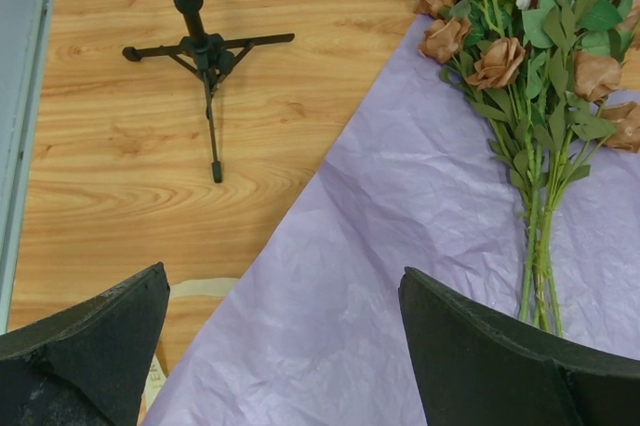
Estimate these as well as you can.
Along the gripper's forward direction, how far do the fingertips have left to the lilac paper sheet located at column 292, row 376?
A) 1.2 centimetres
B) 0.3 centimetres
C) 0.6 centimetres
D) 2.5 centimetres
D
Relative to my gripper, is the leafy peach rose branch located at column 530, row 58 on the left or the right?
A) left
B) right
B
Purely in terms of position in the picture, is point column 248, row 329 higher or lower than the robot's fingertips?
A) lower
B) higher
A
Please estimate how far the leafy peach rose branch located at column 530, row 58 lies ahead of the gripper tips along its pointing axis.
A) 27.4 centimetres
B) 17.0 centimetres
A
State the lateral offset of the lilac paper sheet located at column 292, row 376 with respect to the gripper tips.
Right by 0.5 centimetres.
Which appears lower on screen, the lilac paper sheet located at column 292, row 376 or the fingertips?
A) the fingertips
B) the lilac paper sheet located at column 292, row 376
B
